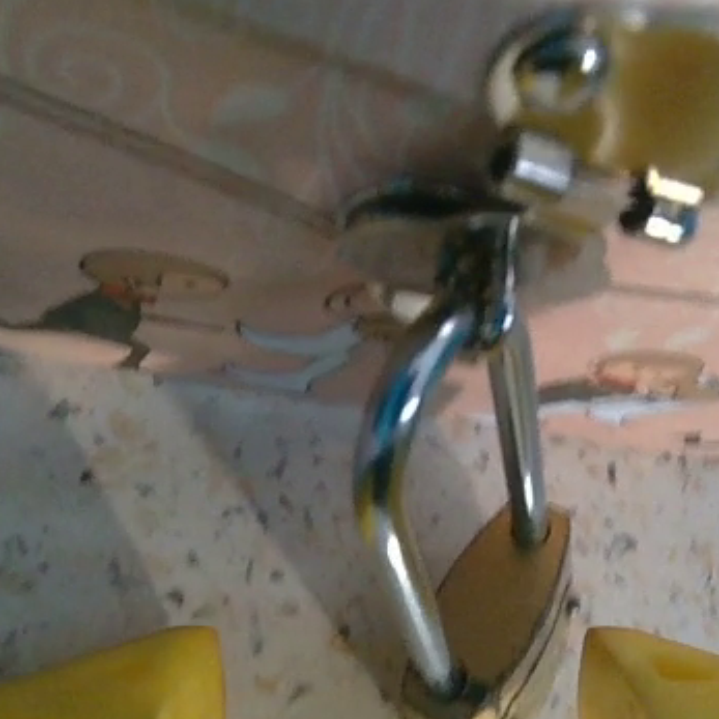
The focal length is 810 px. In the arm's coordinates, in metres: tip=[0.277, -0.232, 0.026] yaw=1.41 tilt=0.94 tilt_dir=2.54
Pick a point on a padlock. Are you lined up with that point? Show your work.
Padlock: at (508, 606)
Going straight down, the gripper lands at: (398, 672)
Offset right in the picture ≈ 0.010 m
Offset up in the picture ≈ 0.008 m
Picture right, in the arm's axes = (cos(yaw), sin(yaw)) = (cos(1.41), sin(1.41)) = (0.160, 0.987)
Picture up, in the arm's axes = (-sin(yaw), cos(yaw)) = (-0.987, 0.160)
Move = offset right × picture right + offset up × picture up = 0.010 × (0.160, 0.987) + 0.008 × (-0.987, 0.160) = (-0.006, 0.011) m
Target = tip + move = (0.277, -0.232) + (-0.006, 0.011) = (0.271, -0.221) m
Length of the move = √((-0.006)² + 0.011²) = 0.013 m
Lined up (within 0.02 m)? 0.013 < 0.02, so yes
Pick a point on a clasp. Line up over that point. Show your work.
Clasp: at (655, 88)
Going straight down, the gripper lands at: (398, 672)
Offset right in the picture ≈ -0.020 m (measured in the arm's xy plane; from this camera angle, the point appears right of the landing spot)
Offset up in the picture ≈ 0.030 m
Picture right, in the arm's axes = (cos(yaw), sin(yaw)) = (cos(1.41), sin(1.41)) = (0.160, 0.987)
Picture up, in the arm's axes = (-sin(yaw), cos(yaw)) = (-0.987, 0.160)
Move = offset right × picture right + offset up × picture up = -0.020 × (0.160, 0.987) + 0.030 × (-0.987, 0.160) = (-0.033, -0.015) m
Target = tip + move = (0.277, -0.232) + (-0.033, -0.015) = (0.244, -0.247) m
Length of the move = √((-0.033)² + (-0.015)²) = 0.036 m
Already lined up (within 0.02 m)? 0.036 ≥ 0.02, so no
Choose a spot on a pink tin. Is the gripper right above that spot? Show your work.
Pink tin: at (34, 148)
Going straight down, the gripper lands at: (398, 672)
Offset right in the picture ≈ -0.049 m
Offset up in the picture ≈ 0.032 m
Picture right, in the arm's axes = (cos(yaw), sin(yaw)) = (cos(1.41), sin(1.41)) = (0.160, 0.987)
Picture up, in the arm's axes = (-sin(yaw), cos(yaw)) = (-0.987, 0.160)
Move = offset right × picture right + offset up × picture up = -0.049 × (0.160, 0.987) + 0.032 × (-0.987, 0.160) = (-0.039, -0.043) m
Target = tip + move = (0.277, -0.232) + (-0.039, -0.043) = (0.238, -0.275) m
Length of the move = √((-0.039)² + (-0.043)²) = 0.058 m
Lined up (within 0.02 m)? 0.058 ≥ 0.02, so no
